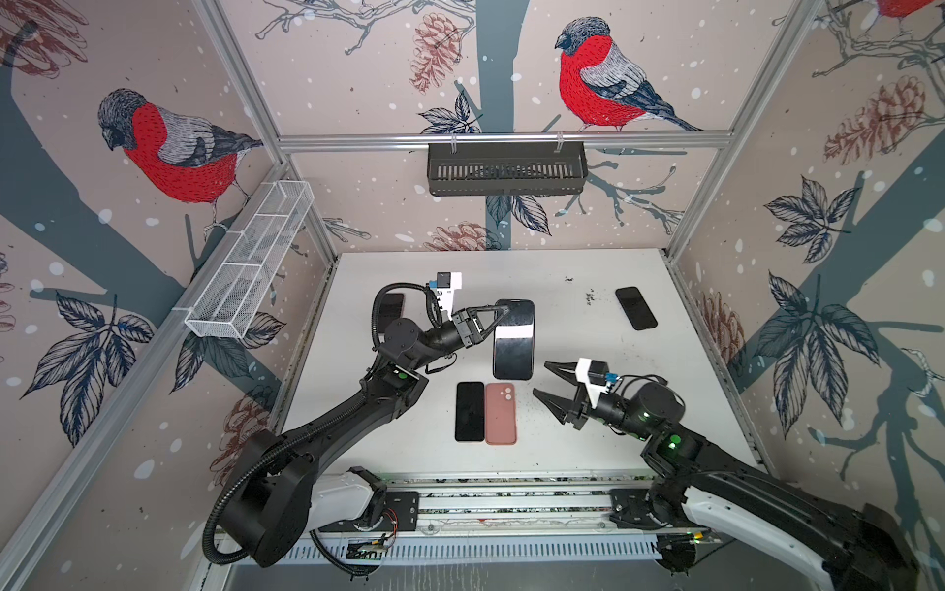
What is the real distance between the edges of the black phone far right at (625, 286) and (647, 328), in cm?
15.1
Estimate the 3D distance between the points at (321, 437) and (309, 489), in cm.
5.9
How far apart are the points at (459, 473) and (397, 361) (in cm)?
41.5
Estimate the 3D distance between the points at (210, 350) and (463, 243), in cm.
77.8
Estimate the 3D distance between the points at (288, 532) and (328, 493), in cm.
11.1
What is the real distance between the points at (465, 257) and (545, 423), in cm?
64.3
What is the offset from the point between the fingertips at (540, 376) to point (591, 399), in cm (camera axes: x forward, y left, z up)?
-7.2, -7.6, -2.1
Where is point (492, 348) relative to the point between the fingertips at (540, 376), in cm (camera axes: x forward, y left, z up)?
-1.8, 9.1, 5.7
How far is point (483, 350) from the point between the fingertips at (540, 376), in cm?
12.3
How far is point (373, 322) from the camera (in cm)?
56.8
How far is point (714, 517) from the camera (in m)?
0.586
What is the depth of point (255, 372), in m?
0.884
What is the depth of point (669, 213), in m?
1.181
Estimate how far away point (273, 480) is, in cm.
47.2
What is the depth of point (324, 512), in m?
0.529
